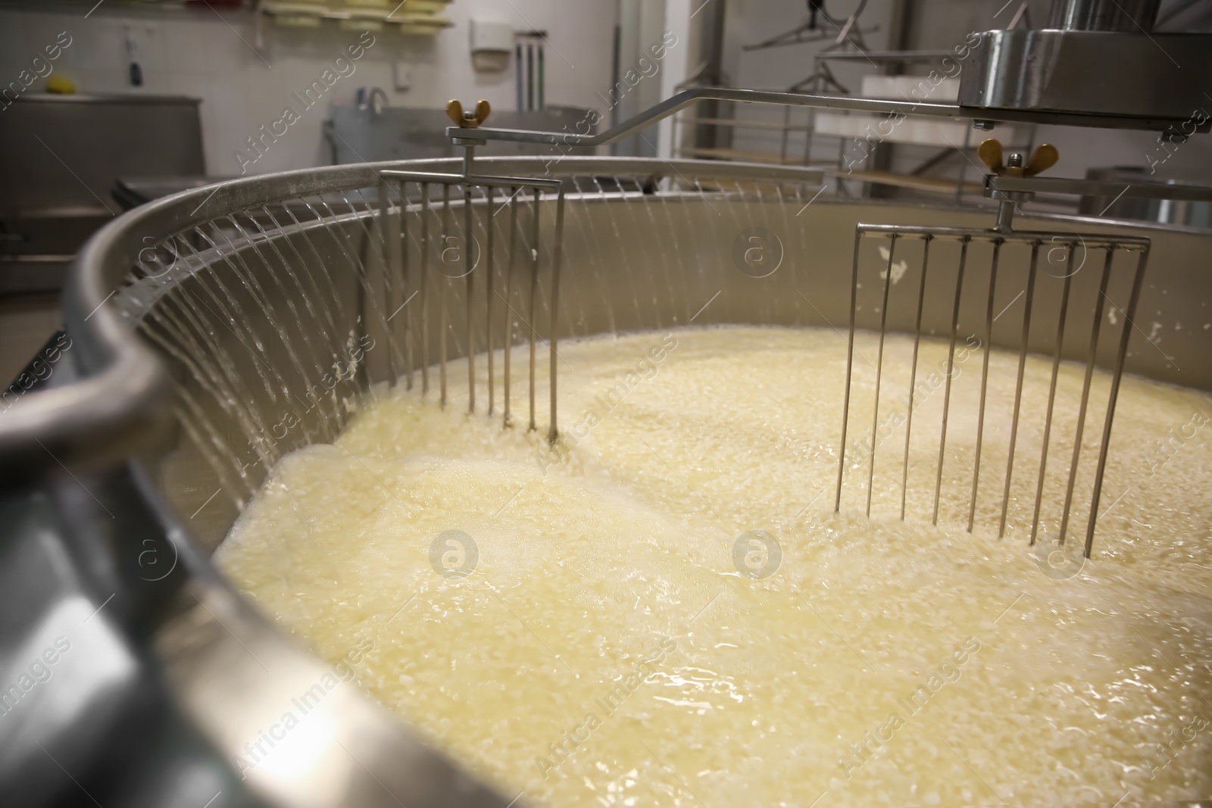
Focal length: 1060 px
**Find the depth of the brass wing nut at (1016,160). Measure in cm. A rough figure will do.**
79

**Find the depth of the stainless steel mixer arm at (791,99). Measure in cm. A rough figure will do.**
89

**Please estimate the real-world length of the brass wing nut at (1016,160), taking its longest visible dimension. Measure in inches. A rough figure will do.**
2

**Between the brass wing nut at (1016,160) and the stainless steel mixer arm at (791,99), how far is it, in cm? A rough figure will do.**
19

